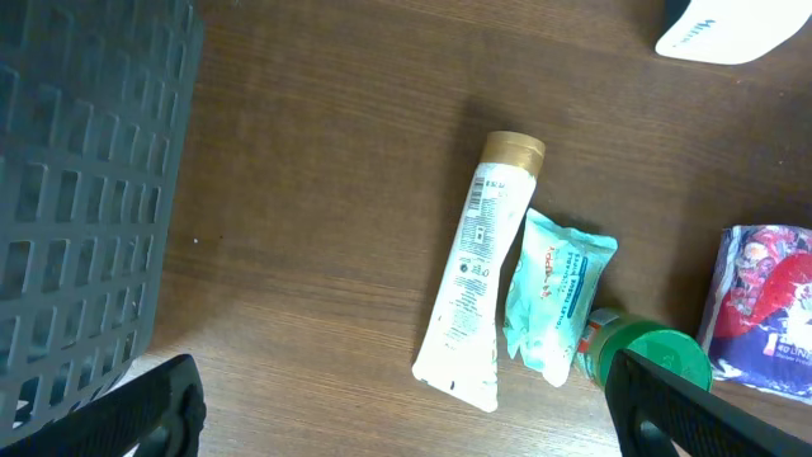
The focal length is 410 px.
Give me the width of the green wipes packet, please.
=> 0.063m
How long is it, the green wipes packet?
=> 0.115m
